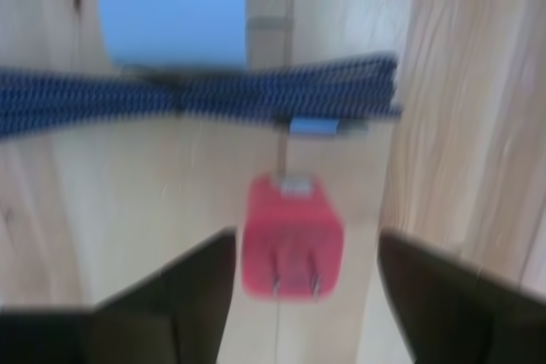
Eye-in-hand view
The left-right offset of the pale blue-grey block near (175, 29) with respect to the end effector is 0.041 m to the left.
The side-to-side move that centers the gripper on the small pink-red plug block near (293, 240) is 0.005 m to the left.
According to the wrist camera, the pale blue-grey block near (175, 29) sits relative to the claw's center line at 0.065 m up.
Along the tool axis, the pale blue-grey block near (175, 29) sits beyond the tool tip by 0.013 m.
